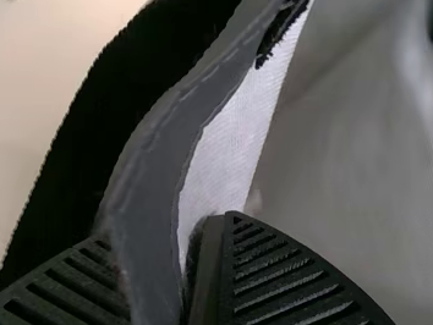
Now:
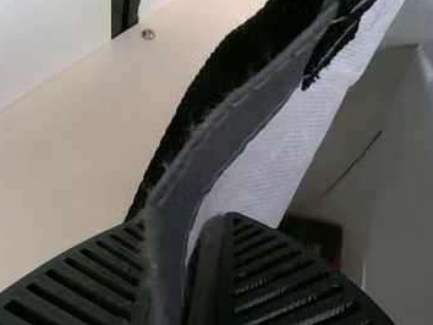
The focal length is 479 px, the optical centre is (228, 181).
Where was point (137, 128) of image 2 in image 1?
out of view
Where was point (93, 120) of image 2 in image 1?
out of view
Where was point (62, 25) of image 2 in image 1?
out of view
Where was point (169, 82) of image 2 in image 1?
[25, 39]
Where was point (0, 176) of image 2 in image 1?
out of view
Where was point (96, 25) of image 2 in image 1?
out of view
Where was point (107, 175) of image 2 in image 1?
out of view
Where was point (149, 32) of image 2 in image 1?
out of view
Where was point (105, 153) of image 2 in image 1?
out of view
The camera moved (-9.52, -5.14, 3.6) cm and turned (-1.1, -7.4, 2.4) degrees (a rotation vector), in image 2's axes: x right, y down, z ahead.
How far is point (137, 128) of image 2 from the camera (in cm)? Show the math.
Match in image 1: out of view, so can't triangulate
Depth by eye ~ 46.4 cm
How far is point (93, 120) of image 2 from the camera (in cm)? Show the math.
Match in image 1: out of view, so can't triangulate
Depth by eye ~ 45.5 cm
